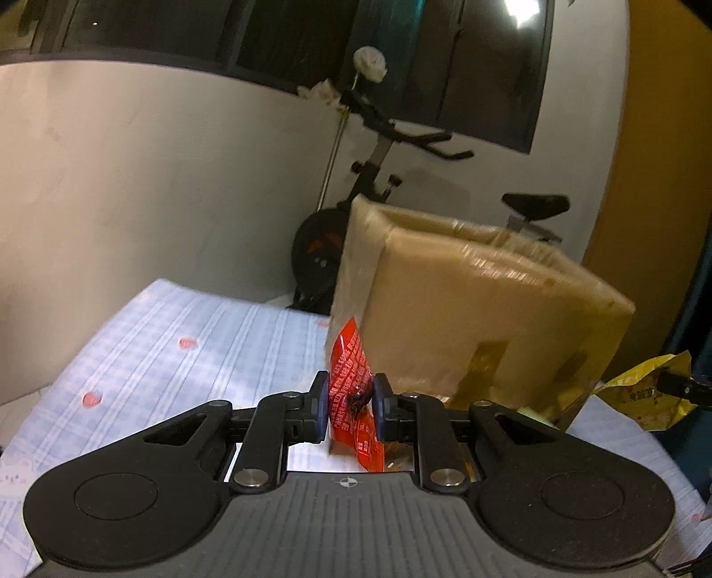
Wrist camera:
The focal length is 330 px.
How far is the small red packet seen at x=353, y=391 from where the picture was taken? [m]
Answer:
0.127 meters
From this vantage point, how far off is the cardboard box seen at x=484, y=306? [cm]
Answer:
23.6 centimeters
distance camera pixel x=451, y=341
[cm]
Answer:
25.0 centimeters
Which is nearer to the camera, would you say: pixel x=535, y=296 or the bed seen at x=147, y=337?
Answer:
pixel x=535, y=296
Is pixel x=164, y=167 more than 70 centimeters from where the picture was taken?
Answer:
yes
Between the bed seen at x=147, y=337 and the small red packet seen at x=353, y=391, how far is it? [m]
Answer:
0.391 meters
